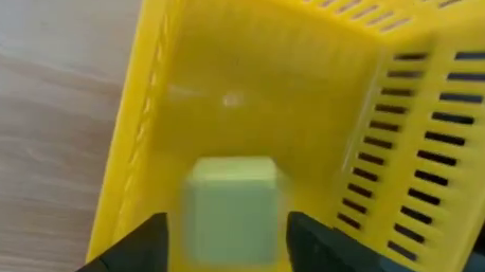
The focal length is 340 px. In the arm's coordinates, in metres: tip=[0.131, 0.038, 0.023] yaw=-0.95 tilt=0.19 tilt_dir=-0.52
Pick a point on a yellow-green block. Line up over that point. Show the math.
Yellow-green block: pixel (232, 210)
Going straight down, the gripper lands at: (232, 225)
Gap right in the image ≈ 0.000 m
Gap up in the image ≈ 0.005 m
Image right, in the arm's axes = (cos(yaw), sin(yaw)) = (cos(-0.95), sin(-0.95)) = (0.582, -0.813)
Image up, in the arm's axes = (-sin(yaw), cos(yaw)) = (0.813, 0.582)
Move = gap right × image right + gap up × image up = 0.000 × (0.582, -0.813) + 0.005 × (0.813, 0.582) = (0.004, 0.003) m
New position = tip + move = (0.131, 0.038) + (0.004, 0.003) = (0.135, 0.041) m
Length of the move = √(0.004² + 0.003²) = 0.005 m
Already lined up (within 0.02 m)? 0.005 < 0.02, so yes
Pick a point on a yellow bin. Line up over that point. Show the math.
Yellow bin: pixel (405, 93)
Going straight down, the gripper lands at: (232, 225)
Gap right in the image ≈ 0.077 m
Gap up in the image ≈ 0.040 m
Image right, in the arm's axes = (cos(yaw), sin(yaw)) = (cos(-0.95), sin(-0.95)) = (0.582, -0.813)
Image up, in the arm's axes = (-sin(yaw), cos(yaw)) = (0.813, 0.582)
Move = gap right × image right + gap up × image up = 0.077 × (0.582, -0.813) + 0.040 × (0.813, 0.582) = (0.077, -0.039) m
New position = tip + move = (0.131, 0.038) + (0.077, -0.039) = (0.208, -0.001) m
Length of the move = √(0.077² + (-0.039)²) = 0.086 m
Already lined up (within 0.02 m)? 0.086 ≥ 0.02, so no
